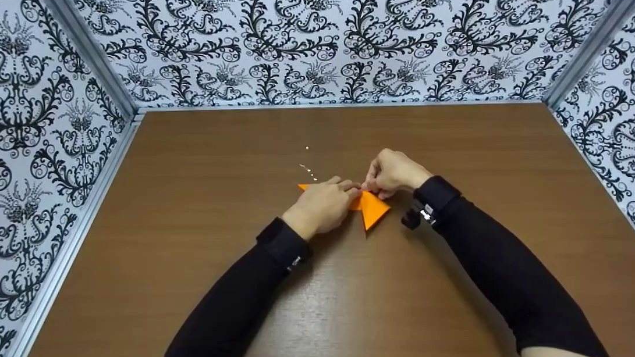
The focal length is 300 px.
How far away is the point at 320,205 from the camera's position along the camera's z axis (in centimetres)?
53.0

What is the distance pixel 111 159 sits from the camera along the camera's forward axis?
0.806 metres

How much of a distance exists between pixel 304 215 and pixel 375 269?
0.574ft

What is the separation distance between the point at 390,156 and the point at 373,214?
12.1 centimetres

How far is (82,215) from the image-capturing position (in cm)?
69.9

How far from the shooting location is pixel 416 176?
0.538m

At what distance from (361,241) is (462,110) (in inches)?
20.69

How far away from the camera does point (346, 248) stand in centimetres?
59.7

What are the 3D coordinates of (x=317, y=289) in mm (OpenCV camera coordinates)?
(0, 197, 545)

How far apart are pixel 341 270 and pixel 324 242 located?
0.064 m

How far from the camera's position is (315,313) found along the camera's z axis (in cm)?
51.7

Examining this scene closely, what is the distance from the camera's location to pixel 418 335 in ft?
1.622

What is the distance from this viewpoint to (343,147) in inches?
29.44

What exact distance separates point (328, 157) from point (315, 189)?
0.179m

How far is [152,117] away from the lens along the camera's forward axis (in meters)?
0.838

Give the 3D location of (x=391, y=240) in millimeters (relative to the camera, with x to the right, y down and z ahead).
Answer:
(146, 122, 603)

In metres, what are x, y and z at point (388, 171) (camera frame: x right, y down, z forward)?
(0.137, -0.014, 0.587)
